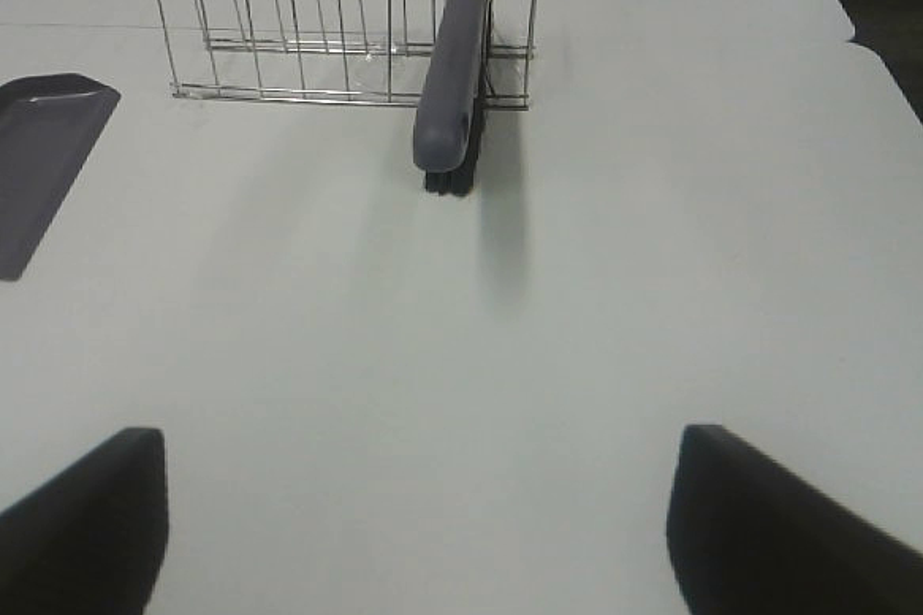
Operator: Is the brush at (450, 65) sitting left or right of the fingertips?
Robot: Right.
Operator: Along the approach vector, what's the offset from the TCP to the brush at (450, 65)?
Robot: 367 mm.
